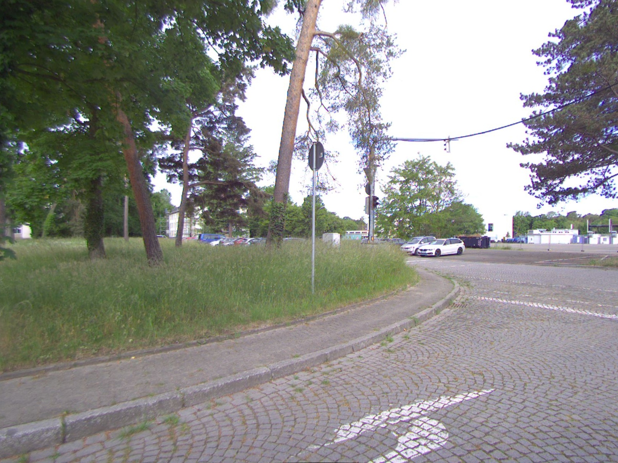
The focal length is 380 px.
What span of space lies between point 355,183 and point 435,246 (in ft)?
58.1

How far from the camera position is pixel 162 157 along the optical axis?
3016cm

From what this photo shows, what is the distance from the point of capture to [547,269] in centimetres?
1692

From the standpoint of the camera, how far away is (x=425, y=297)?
29.4 feet

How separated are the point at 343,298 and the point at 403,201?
121ft

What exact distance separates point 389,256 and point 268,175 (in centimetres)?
690

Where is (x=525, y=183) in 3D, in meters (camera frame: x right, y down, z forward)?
(16.06, -3.46, 27.64)

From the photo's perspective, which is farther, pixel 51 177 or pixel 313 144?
pixel 51 177

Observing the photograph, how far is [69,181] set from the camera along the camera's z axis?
1399cm

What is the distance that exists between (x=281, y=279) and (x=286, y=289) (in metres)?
0.31

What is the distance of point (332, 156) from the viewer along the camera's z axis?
16233mm

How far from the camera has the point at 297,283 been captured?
7.81m

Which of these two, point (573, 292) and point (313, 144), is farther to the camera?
point (573, 292)

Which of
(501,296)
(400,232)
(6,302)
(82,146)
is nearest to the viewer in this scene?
(6,302)

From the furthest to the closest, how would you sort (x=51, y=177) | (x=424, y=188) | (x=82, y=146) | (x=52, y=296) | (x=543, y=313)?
1. (x=424, y=188)
2. (x=82, y=146)
3. (x=51, y=177)
4. (x=543, y=313)
5. (x=52, y=296)

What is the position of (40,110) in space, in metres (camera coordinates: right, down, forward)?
(-4.08, -1.77, 5.96)

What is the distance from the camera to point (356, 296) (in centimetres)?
841

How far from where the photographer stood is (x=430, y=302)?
8.44m

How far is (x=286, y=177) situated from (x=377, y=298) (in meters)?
7.06

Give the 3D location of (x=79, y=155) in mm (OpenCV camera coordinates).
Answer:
(-8274, -2648, 14044)

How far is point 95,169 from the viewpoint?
13.9 metres

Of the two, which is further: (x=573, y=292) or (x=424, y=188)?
(x=424, y=188)

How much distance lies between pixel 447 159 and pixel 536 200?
19.0m
